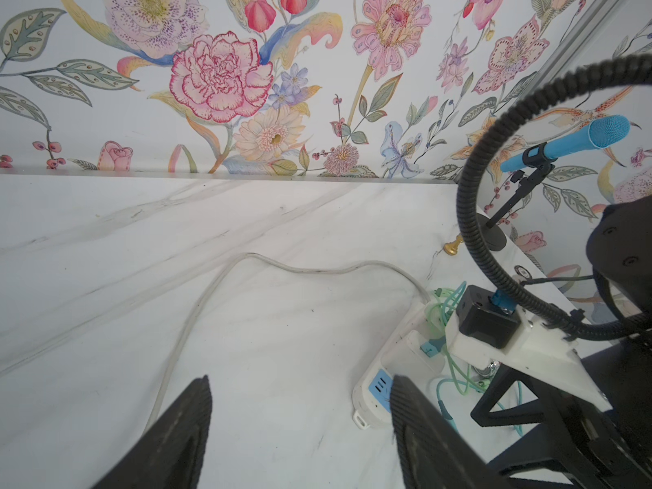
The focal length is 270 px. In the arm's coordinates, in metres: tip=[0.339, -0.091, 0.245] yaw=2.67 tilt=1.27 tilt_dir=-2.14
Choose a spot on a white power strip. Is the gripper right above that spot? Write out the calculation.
White power strip: pixel (400, 359)
Where the gripper would land: (229, 480)
Error right in the picture: about 0.167 m
Error up in the picture: about 0.099 m
Picture right, in the arm's axes = (cos(yaw), sin(yaw)) = (cos(2.67), sin(2.67)) = (-0.891, 0.454)
Picture up, in the arm's axes = (-sin(yaw), cos(yaw)) = (-0.454, -0.891)
Move = error right * picture right + error up * picture up = 0.167 * (-0.891, 0.454) + 0.099 * (-0.454, -0.891) = (-0.194, -0.012) m
New position = tip + move = (0.339, -0.091) + (-0.194, -0.012) = (0.145, -0.103) m
Distance to move = sqrt((-0.194)^2 + (-0.012)^2) = 0.194 m
Lined up (within 0.02 m)? 0.194 >= 0.02, so no
